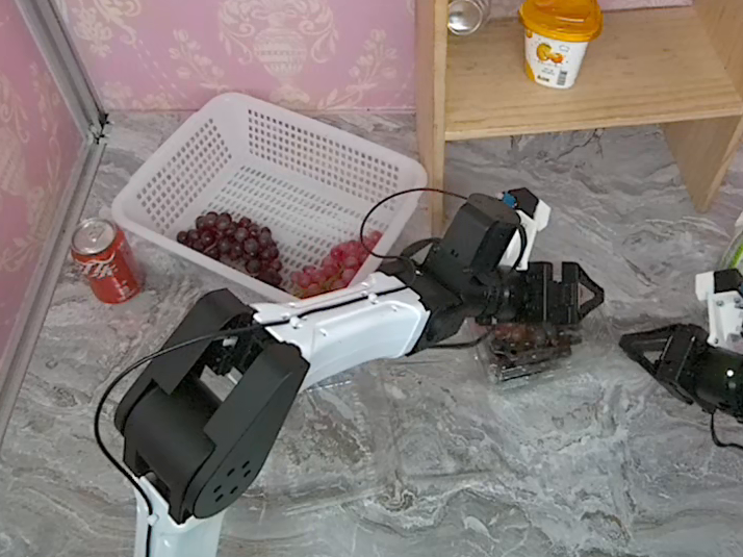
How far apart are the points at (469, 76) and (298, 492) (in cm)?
53.7
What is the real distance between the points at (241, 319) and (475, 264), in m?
0.27
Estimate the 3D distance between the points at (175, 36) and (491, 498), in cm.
77.9
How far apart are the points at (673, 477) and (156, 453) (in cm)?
60.6
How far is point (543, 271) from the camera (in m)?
0.80
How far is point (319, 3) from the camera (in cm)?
110.7
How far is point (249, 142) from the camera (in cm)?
114.3
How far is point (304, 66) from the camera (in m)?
1.19
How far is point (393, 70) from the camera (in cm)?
119.6
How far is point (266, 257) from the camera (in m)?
1.02
